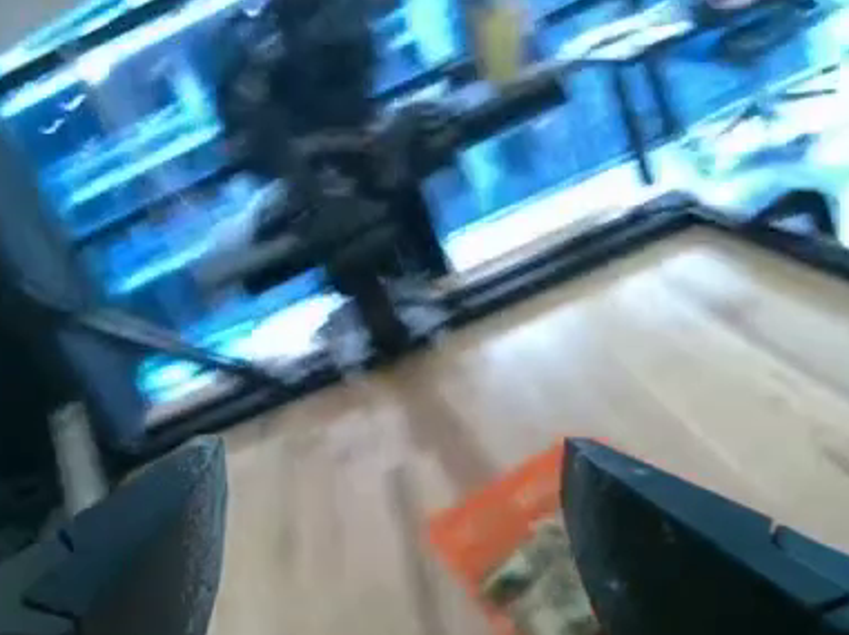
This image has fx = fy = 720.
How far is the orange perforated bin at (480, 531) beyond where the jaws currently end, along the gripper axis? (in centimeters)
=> 28.8
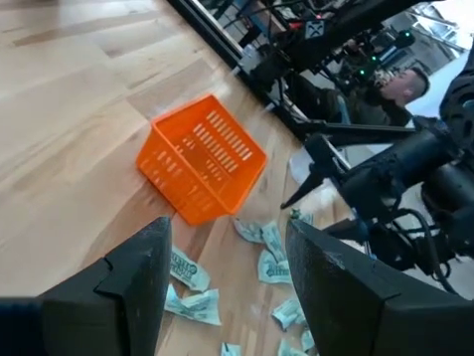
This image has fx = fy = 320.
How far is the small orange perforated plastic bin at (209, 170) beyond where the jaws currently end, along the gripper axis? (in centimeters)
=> 29.8
